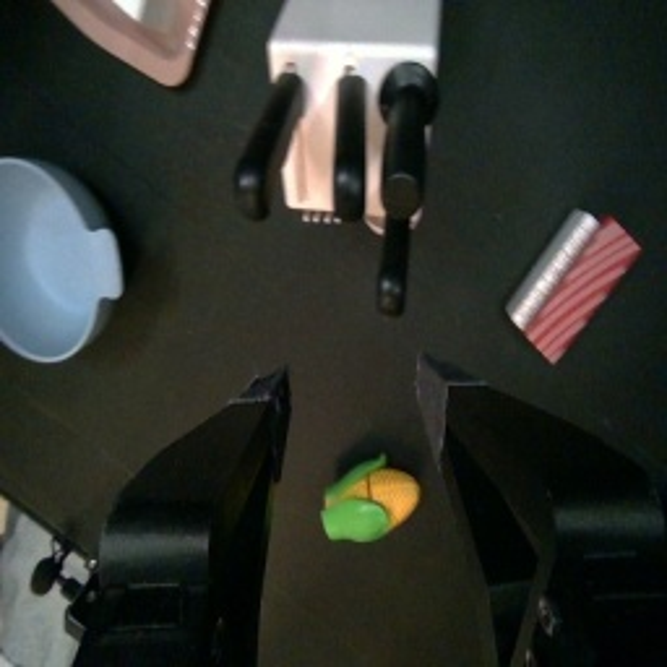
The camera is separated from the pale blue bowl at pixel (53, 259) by 352 millimetres.
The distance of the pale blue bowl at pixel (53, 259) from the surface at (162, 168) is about 119 millimetres.
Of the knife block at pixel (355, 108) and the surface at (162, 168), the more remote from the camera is the surface at (162, 168).
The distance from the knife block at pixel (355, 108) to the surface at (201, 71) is 202 millimetres.
